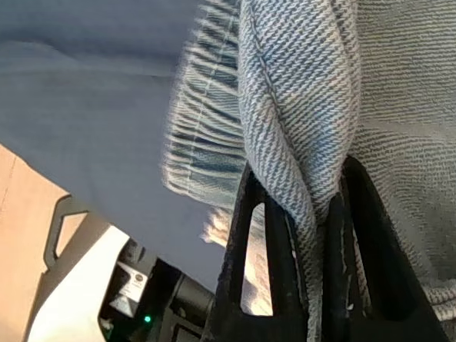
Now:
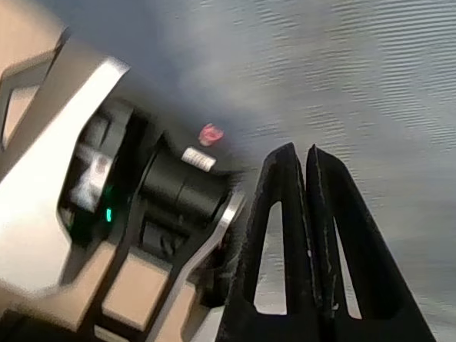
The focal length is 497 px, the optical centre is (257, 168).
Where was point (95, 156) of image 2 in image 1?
[133, 272]
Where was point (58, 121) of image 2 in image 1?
[102, 241]
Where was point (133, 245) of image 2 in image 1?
out of view
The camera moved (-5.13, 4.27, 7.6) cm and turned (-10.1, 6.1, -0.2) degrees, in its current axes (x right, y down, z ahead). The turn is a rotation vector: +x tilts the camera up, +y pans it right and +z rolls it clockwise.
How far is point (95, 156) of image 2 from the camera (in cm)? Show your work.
In image 1: (133, 272)
Lens distortion: small
With the camera's turn undone = (133, 272) rotated by (10.1, -6.1, 0.2) degrees = (78, 184)
Parallax in y = 184 - 156 = 28 px
Pixels from centre = 184 - 168 = 16 px
Depth = (focal length × move down - pixels from centre × move ahead) / parallax = (497 × 4.27 - 16 × 7.6) / 28 = (2122.19 - 121.6) / 28 = 2000.59 / 28 = 71.4 cm
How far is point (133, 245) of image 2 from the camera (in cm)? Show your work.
In image 1: out of view, so can't triangulate
Depth ≈ 78.2 cm
